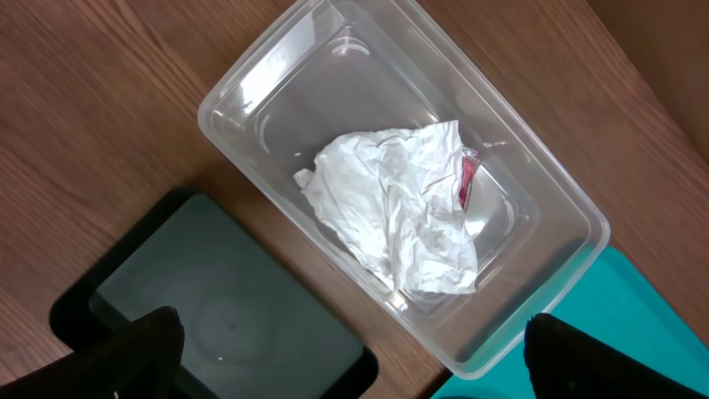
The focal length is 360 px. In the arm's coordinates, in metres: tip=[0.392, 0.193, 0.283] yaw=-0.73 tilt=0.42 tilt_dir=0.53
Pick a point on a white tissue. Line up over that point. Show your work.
White tissue: pixel (382, 186)
Spot straight below the gripper: (317, 219)
Gap right in the picture ≈ 0.060 m
Gap up in the picture ≈ 0.034 m
Picture right, in the arm's axes = (cos(yaw), sin(yaw)) = (cos(-0.73), sin(-0.73)) = (0.745, -0.667)
Picture up, in the arm's axes = (-sin(yaw), cos(yaw)) = (0.667, 0.745)
Move = gap right × picture right + gap up × picture up = 0.060 × (0.745, -0.667) + 0.034 × (0.667, 0.745) = (0.067, -0.015) m
Goal = tip + move = (0.392, 0.193) + (0.067, -0.015) = (0.459, 0.178) m
Distance to move = √(0.067² + (-0.015)²) = 0.069 m
Lined up already (within 0.02 m)? 0.069 ≥ 0.02, so no
